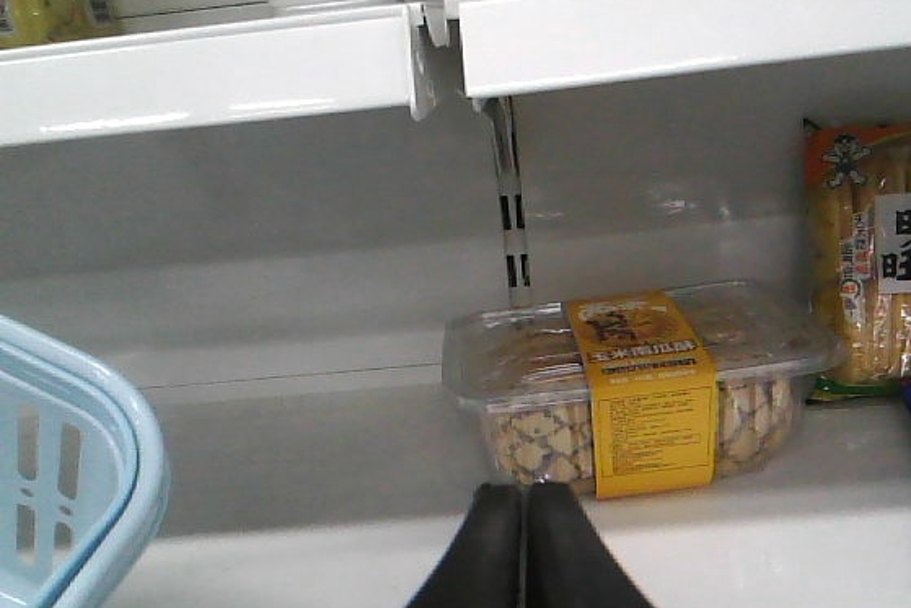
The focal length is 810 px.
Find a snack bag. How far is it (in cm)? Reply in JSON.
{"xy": [892, 196], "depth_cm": 56.7}
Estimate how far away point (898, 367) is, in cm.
57.8
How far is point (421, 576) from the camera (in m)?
0.47
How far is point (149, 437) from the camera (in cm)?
27.1
